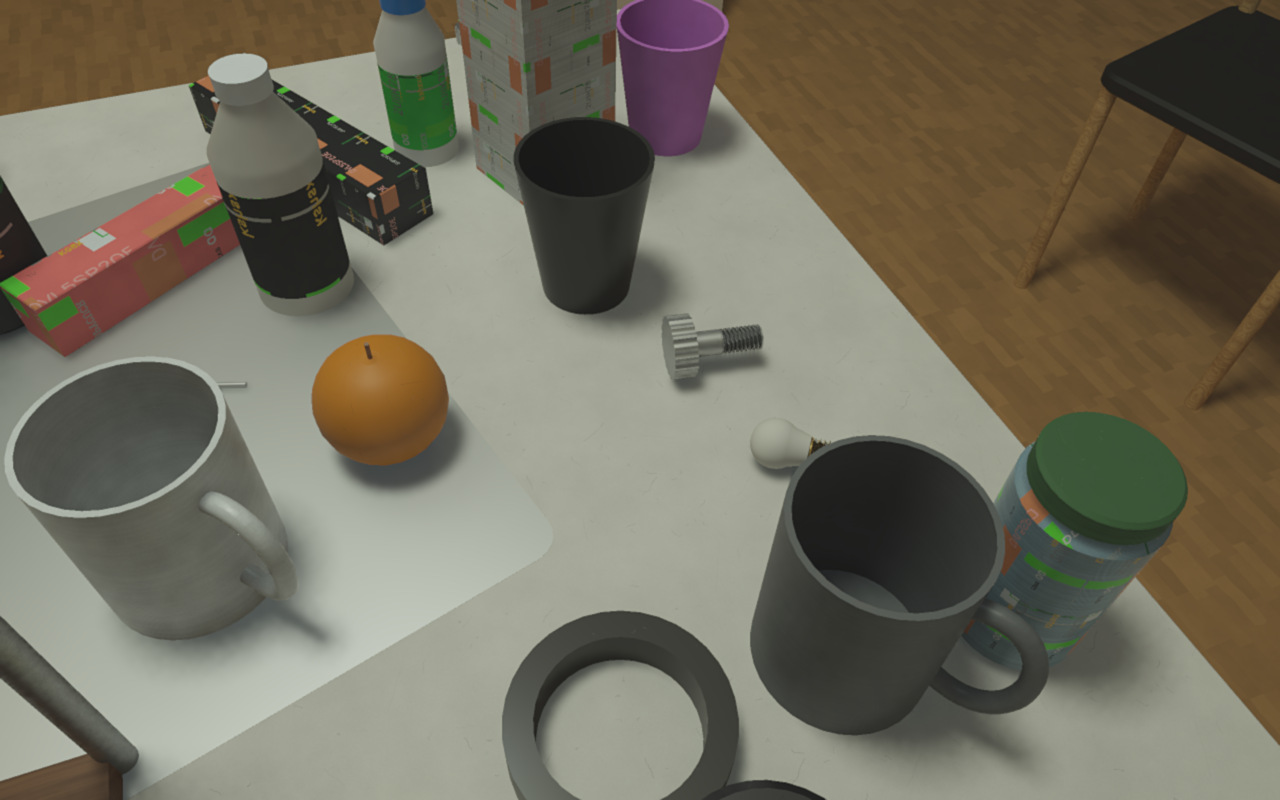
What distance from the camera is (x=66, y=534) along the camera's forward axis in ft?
1.244

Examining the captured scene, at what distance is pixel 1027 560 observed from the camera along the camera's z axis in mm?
392

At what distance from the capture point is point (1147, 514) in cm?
35.9

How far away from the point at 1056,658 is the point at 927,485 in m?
0.114

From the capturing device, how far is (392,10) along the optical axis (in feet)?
2.021

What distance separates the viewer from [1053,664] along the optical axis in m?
0.445

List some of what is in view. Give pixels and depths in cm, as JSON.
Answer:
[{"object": "bulb", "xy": [782, 444], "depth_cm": 50.6}, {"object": "cup", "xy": [584, 228], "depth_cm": 53.6}]

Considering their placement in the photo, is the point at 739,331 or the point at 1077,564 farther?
the point at 739,331

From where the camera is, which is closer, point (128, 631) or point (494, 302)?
point (128, 631)

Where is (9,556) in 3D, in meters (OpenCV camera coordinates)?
(-0.320, 0.080, 0.474)

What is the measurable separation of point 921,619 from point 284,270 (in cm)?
41.8

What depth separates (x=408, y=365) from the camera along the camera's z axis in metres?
0.484

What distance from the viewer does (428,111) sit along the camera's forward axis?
2.181ft

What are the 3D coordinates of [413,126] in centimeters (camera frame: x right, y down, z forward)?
(-16.3, -19.7, 67.1)

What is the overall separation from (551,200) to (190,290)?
0.846 feet

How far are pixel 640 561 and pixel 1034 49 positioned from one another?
2446 mm

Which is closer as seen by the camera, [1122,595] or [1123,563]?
[1123,563]

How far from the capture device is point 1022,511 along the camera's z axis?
0.385m
